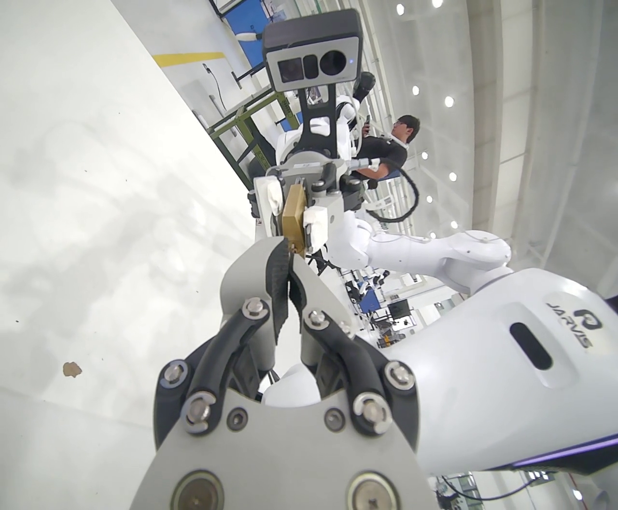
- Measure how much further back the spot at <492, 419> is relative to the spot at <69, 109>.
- 4 centimetres farther.
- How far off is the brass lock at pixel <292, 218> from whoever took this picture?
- I'd estimate 12 centimetres.
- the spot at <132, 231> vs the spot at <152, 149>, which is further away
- The spot at <152, 149> is deeper.
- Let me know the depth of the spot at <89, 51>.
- It's roughly 29 centimetres from the lens.
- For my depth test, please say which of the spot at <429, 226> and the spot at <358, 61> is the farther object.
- The more distant is the spot at <429, 226>.
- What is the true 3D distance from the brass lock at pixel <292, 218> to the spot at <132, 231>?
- It comes to 24 centimetres.
